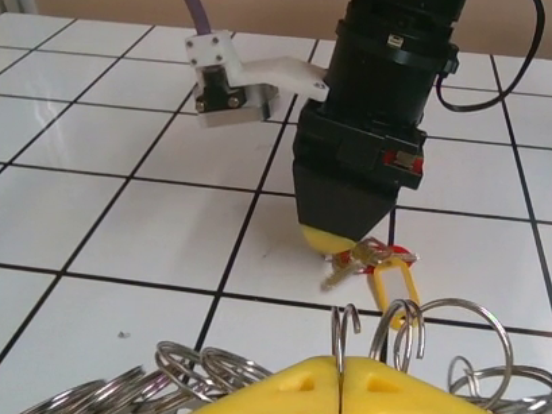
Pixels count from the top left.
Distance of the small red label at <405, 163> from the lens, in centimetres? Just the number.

25.7

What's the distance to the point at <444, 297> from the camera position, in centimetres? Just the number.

31.6

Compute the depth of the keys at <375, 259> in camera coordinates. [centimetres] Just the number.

33.8

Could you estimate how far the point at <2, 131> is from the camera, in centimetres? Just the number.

47.8

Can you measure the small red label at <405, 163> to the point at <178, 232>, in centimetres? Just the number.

17.6

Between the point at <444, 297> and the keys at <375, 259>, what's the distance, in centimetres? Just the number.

4.9

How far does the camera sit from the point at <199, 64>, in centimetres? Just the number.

28.3

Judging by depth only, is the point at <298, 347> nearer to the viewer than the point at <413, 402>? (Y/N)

N.

